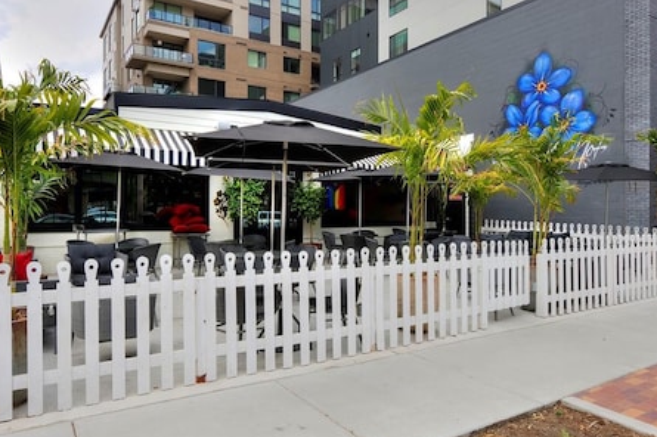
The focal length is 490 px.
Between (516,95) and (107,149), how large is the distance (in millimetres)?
11800

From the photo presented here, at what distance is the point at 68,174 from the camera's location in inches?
436

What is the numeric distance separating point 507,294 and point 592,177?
16.3ft

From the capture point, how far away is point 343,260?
10.3m

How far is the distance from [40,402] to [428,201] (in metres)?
15.7

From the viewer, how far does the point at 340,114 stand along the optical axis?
24.4m

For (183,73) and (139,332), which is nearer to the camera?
(139,332)

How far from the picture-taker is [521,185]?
1338 cm

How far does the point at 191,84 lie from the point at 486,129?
1040 inches

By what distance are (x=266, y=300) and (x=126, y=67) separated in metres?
37.4

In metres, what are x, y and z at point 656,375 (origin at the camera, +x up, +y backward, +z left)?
(-1.51, -4.76, -3.15)

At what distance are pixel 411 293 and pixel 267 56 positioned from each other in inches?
1452

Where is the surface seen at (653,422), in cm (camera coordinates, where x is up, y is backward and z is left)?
(-154, -375, -245)

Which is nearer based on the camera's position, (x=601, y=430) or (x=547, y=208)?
(x=601, y=430)

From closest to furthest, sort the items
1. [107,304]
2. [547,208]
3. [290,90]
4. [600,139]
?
[107,304] < [547,208] < [600,139] < [290,90]

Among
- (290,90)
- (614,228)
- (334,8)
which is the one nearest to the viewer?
(614,228)

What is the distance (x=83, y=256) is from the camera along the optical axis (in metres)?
7.20

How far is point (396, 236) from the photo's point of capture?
12537 mm

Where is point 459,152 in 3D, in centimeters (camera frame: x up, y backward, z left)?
(96, -720, -192)

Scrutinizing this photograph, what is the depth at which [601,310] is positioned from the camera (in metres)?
7.63

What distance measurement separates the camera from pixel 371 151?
21.8 ft

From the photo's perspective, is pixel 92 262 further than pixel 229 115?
No

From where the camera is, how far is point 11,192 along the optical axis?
4161mm
